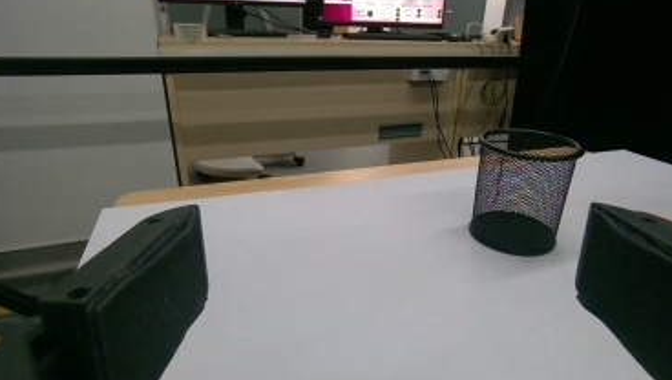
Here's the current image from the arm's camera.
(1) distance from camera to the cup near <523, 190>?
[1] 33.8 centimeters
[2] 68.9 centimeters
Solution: [1]
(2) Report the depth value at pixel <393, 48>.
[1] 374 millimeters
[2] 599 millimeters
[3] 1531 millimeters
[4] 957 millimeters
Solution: [3]
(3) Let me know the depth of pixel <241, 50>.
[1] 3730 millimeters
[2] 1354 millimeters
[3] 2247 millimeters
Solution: [2]
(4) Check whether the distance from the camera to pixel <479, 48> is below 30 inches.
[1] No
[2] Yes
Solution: [1]
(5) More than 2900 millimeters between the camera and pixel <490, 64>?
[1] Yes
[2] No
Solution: [2]
